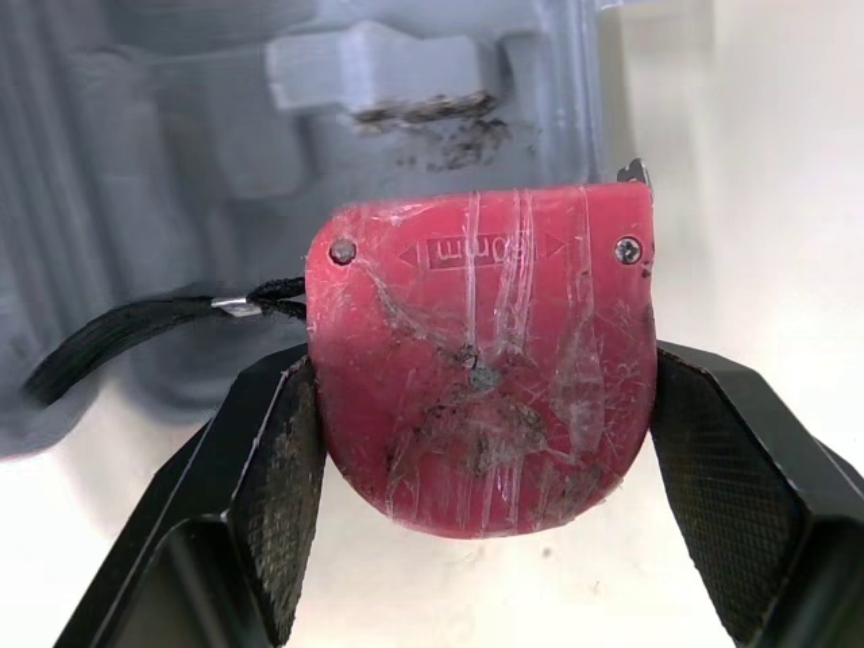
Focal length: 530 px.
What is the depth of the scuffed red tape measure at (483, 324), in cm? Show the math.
Physical size ≈ 5.6 cm
Edge pixels: (475, 193), (497, 534)
Apparent size = sqrt((497 - 475)^2 + (534 - 193)^2) = 342 px
Distance = focal length * physical size / apparent size = 530 * 5.6 / 342 = 8.7 cm
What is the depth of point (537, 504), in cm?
8.9
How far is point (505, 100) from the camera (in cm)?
13.0
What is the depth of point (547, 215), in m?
0.084
